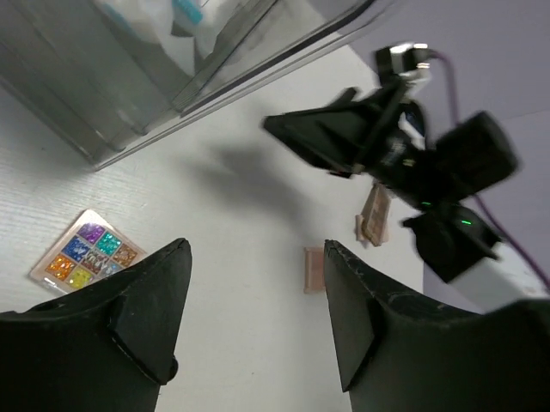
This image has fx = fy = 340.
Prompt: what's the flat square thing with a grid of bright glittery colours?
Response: looks like an eyeshadow palette

Prompt: Depth to the tan palette located at (314, 269), please. (Unit: centimeters) Leave out the unit.
Response: 51.3

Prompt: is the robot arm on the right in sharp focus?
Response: no, it's blurry

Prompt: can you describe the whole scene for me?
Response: a wrist camera looks down at a pale tabletop, with two dark gripper fingers at the bottom of the view. a clear plastic bin sits at the top left, a square palette of glittery colours lies below it, and a couple of small brownish items are further right. another black robot arm with a gripper reaches in from the right, casting a soft shadow on the table.

Prompt: For pixel (466, 365) and the colourful palette located at (86, 262), which is farther from the camera?
Response: colourful palette located at (86, 262)

